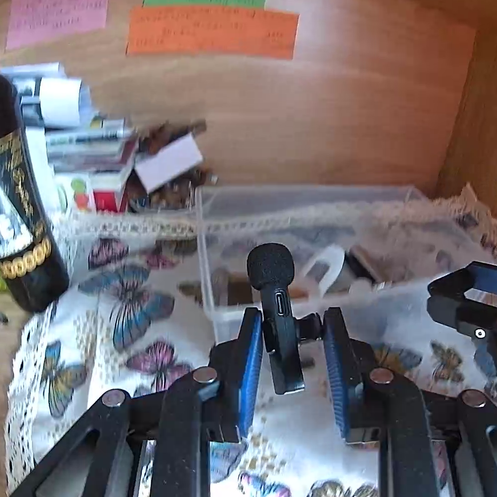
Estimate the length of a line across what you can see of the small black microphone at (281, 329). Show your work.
True size ≈ 6.2 cm
Opposite edges: (265, 243), (294, 391)
Apparent size = √((294 − 265)² + (391 − 243)²) = 151 px
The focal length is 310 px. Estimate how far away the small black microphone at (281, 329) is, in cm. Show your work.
Depth = focal length × true size ÷ apparent size = 310 × 6.2 ÷ 151 = 12.7 cm
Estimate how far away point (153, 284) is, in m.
0.258
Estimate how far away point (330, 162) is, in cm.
44.8
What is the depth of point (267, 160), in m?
0.415
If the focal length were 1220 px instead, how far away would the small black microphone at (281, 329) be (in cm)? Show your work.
Depth = focal length × true size ÷ apparent size = 1220 × 6.2 ÷ 151 = 50.1 cm
